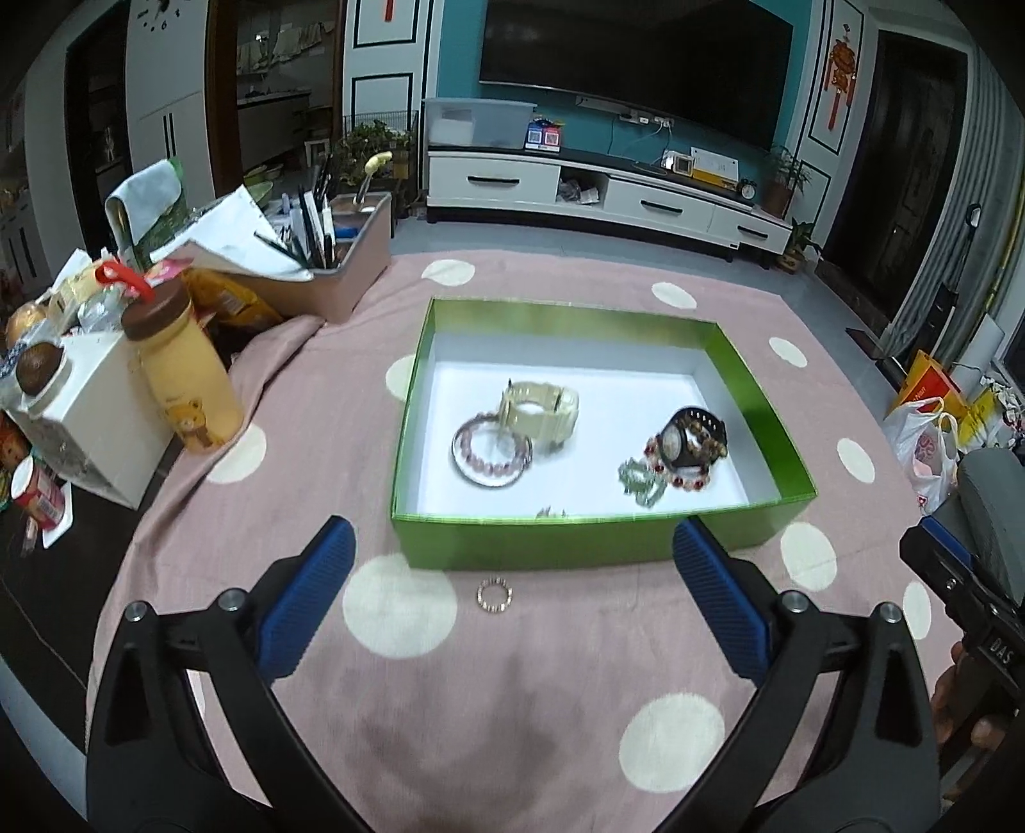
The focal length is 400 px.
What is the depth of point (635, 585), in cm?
23.7
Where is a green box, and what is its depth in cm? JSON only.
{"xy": [435, 542], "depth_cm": 19.9}
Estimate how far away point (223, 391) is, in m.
0.266
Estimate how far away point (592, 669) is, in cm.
19.6
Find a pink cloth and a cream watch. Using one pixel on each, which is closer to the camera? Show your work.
Pink cloth: at (496, 724), depth: about 16.8 cm
Cream watch: at (546, 420), depth: about 28.1 cm
Depths: 16.8 < 28.1
Closer to the camera: pink cloth
